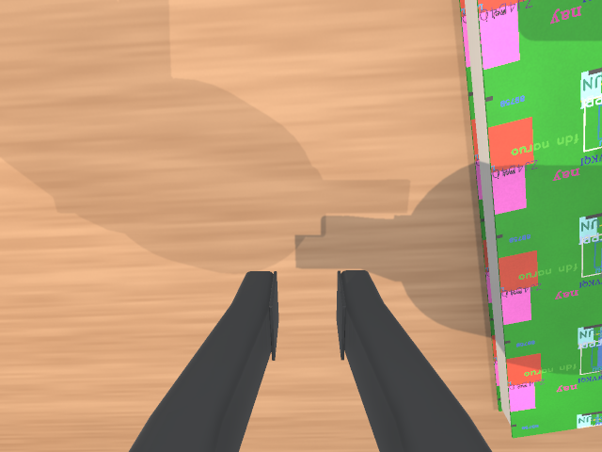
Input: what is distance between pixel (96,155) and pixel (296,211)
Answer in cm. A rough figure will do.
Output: 9
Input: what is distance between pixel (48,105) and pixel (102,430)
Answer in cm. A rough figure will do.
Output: 18
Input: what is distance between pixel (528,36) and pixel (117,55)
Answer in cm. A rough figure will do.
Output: 14
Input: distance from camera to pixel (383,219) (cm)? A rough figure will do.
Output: 18
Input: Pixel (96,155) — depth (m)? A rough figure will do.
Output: 0.17
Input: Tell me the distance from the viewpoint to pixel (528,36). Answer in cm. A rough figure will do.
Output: 13
